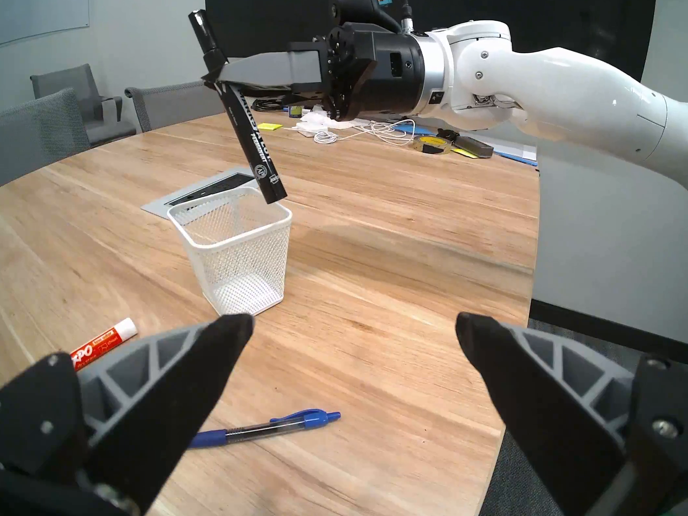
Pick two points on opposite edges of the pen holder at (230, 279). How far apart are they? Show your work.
True span ≈ 13.2 cm
Opposite edges: (220, 193), (271, 306)
Span in pixels = √((271 - 220)² + (306 - 193)²) = 124 px
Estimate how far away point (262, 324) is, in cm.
32.5
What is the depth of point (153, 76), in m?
1.70
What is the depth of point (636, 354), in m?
1.21
